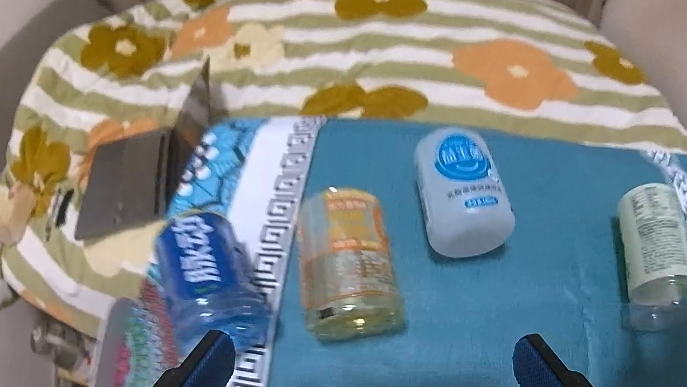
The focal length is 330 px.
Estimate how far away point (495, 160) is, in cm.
28.2
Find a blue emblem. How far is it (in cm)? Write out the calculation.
Pixel: (462, 159)
Edges: (436, 152), (490, 164)
Size in the image = sqrt((490 - 436)^2 + (164 - 152)^2) = 55 px
Actual size: about 3.7 cm
Distance = focal length * actual size / size in the image = 330 * 3.7 / 55 = 22.2 cm
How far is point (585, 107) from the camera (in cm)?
57.8
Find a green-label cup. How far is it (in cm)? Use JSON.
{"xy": [653, 249], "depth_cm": 18.1}
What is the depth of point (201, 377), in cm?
8.2
